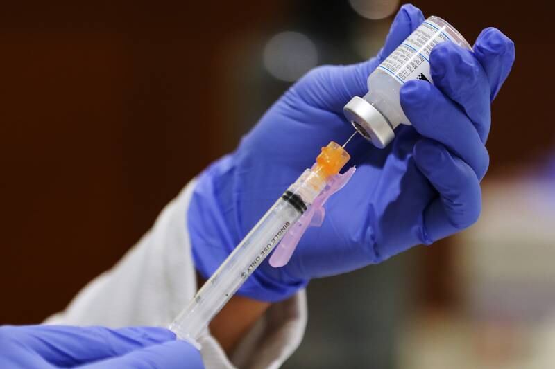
Where along the depth axis is the vial label near (415, 54), counting from the camera, in inches?
11.8 inches
Find the real distance, not the image one, between the vial label near (415, 54) and the syringe near (258, 244). In inches, please.
3.4 inches
What distance separates the syringe near (258, 244) from the camera, in inches?
12.7 inches
For the log: distance between the spot at (465, 62) and the spot at (248, 204), in inches?
5.2 inches
The spot at (248, 204) vs the spot at (465, 62): how much deeper into the scene is the first, in inches?
3.8 inches
